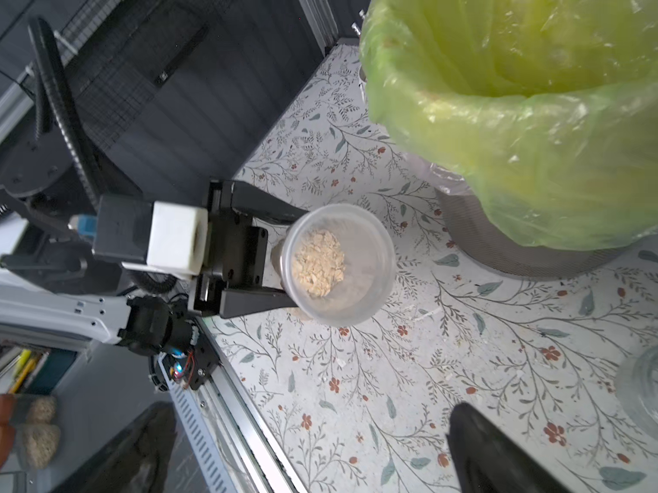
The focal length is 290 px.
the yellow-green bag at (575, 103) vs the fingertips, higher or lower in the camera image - higher
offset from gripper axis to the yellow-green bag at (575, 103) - 12.0 cm right, 8.6 cm up
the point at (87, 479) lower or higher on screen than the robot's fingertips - lower
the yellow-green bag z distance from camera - 13.4 cm
